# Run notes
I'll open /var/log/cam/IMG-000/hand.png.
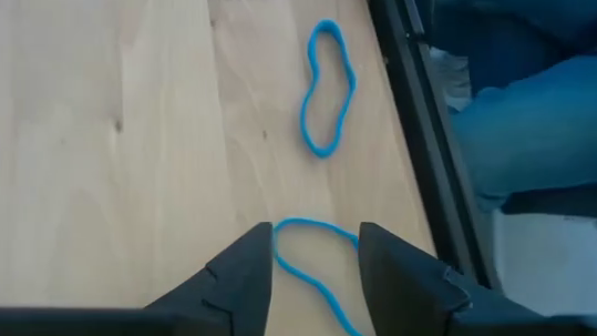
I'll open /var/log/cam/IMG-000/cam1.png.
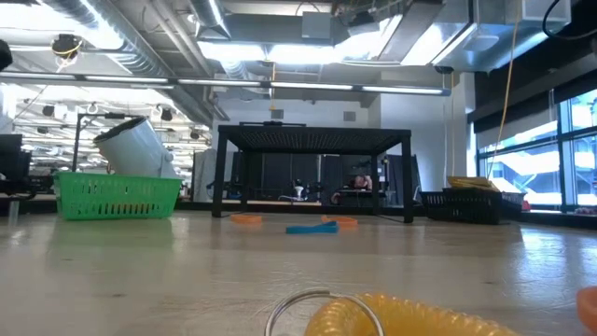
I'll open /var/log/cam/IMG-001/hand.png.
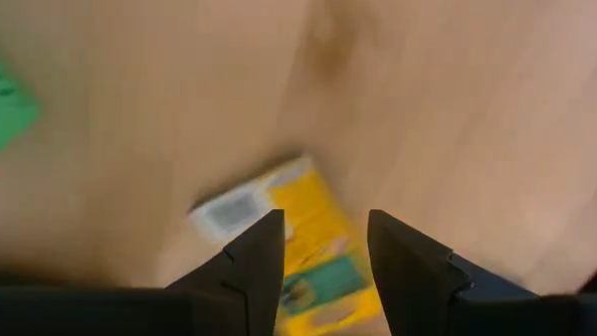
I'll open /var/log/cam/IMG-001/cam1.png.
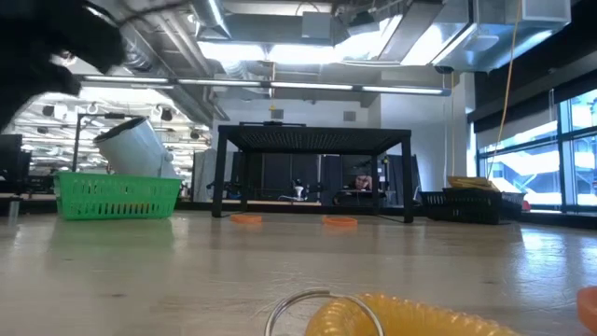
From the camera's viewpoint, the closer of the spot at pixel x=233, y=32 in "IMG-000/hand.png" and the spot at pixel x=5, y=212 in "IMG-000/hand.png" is the spot at pixel x=5, y=212 in "IMG-000/hand.png".
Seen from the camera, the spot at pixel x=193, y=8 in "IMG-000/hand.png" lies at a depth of 7.6 inches.
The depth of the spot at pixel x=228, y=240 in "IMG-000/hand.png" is 6.3 inches.
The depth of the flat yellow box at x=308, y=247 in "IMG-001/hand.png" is 7.2 inches.
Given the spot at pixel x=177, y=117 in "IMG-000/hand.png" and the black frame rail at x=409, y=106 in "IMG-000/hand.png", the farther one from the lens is the black frame rail at x=409, y=106 in "IMG-000/hand.png".
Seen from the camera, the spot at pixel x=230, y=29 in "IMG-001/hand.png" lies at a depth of 5.6 inches.
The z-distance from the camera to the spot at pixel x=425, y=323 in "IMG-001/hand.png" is 2.7 inches.
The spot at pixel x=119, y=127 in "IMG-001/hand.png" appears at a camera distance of 6.3 inches.
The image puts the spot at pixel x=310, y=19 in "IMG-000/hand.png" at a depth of 8.2 inches.
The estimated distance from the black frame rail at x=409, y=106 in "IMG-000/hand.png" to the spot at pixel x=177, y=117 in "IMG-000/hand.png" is 4.9 inches.
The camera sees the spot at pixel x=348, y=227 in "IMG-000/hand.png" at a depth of 6.8 inches.
